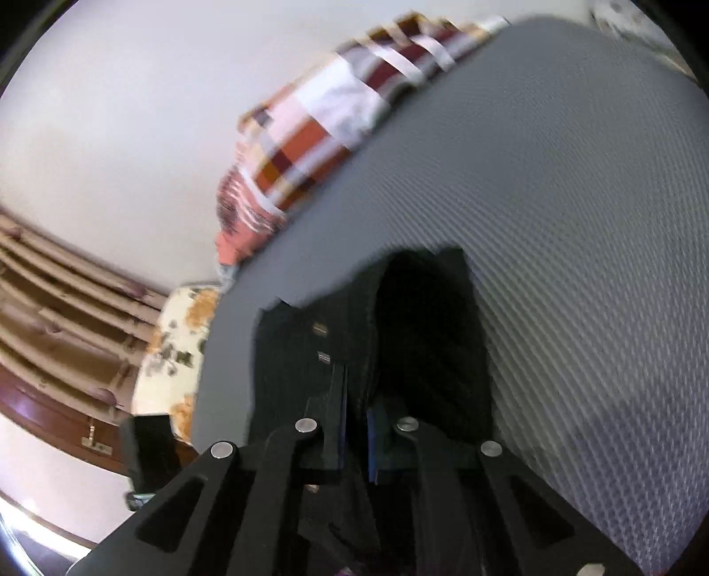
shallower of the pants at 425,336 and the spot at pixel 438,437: the spot at pixel 438,437
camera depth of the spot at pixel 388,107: 34.2 centimetres
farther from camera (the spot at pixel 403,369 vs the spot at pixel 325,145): the spot at pixel 325,145
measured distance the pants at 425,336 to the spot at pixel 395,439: 6.9 centimetres
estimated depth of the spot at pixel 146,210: 71.2 centimetres
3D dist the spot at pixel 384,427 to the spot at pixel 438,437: 1.8 centimetres
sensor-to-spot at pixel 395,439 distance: 7.5 centimetres
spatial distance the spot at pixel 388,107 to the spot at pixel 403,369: 39.8 centimetres
